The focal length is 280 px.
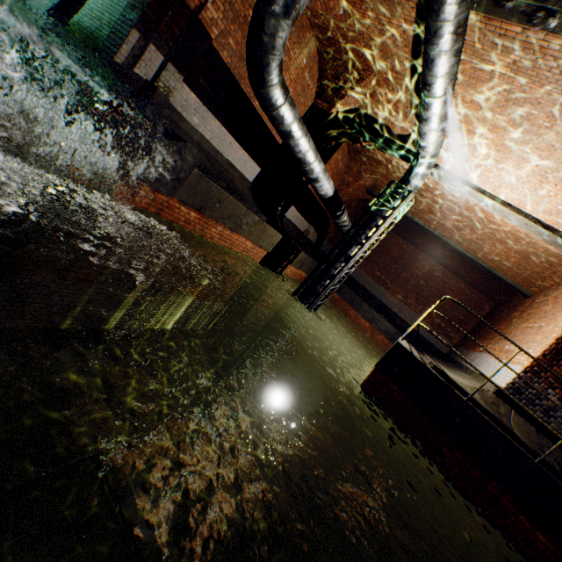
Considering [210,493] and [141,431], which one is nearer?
[210,493]

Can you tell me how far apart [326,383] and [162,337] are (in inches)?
396

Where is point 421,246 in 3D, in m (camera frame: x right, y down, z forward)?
(8.25, -2.03, 16.45)

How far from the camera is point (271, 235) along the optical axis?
8.73m

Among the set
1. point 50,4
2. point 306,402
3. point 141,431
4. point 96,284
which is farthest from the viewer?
point 306,402

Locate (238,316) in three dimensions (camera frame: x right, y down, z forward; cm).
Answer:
(-168, 141, 1112)

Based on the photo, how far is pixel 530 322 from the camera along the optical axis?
8469mm

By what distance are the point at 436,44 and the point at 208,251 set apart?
19.8ft

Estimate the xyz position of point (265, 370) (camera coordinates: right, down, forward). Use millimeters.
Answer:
(-681, 3950, 12453)

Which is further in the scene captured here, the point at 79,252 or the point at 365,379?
the point at 365,379

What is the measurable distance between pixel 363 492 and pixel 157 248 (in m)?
6.46

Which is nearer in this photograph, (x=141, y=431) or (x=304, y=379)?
(x=141, y=431)

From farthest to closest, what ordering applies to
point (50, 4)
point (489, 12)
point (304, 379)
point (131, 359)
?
point (304, 379)
point (50, 4)
point (131, 359)
point (489, 12)

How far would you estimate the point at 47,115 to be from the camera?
11.8ft

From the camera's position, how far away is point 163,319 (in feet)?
26.0

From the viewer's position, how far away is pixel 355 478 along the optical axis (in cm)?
555

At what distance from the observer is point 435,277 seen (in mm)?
16484

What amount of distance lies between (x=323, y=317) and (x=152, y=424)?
37.6 feet

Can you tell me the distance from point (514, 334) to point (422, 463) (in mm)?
6276

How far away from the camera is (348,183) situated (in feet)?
45.5

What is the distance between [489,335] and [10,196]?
47.6ft

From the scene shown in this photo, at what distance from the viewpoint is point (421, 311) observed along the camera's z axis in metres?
16.5

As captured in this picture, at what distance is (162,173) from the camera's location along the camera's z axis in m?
4.92
